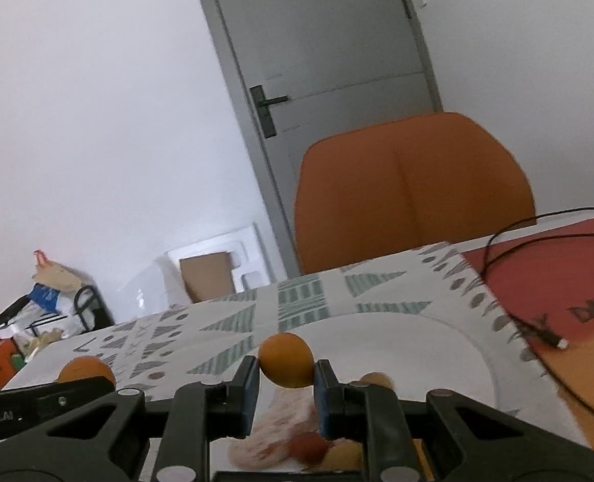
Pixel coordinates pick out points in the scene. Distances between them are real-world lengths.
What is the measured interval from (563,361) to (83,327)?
1.888 meters

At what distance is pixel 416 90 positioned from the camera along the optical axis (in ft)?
4.958

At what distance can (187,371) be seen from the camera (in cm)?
35.6

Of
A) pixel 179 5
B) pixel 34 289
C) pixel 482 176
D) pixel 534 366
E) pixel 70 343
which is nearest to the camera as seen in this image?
pixel 534 366

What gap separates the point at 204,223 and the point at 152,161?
374mm

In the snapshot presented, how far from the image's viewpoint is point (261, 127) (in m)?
1.567

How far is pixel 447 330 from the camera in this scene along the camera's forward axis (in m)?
0.253

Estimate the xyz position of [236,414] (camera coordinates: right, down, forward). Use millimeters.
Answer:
(-15, 43, 88)

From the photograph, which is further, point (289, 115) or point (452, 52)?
point (289, 115)

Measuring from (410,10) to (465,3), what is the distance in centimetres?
46.9

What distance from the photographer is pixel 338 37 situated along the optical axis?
4.748 ft

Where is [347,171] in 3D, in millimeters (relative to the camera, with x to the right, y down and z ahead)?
(95, -132, 707)

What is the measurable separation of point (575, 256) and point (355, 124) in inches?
51.54

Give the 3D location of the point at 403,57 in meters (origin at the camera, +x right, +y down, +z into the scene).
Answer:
(0.456, -0.799, 1.469)

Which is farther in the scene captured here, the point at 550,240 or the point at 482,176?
the point at 482,176

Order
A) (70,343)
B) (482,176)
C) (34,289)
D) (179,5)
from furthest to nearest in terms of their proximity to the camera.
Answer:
1. (34,289)
2. (179,5)
3. (482,176)
4. (70,343)

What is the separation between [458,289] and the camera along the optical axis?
34.9 cm

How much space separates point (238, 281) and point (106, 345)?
1.265 m

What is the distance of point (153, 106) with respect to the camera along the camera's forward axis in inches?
60.48

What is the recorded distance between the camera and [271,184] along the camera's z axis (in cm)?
163.3

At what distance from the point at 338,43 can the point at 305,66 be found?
0.578ft

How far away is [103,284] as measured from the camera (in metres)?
1.786

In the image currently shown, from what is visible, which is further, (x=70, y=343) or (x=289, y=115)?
(x=289, y=115)
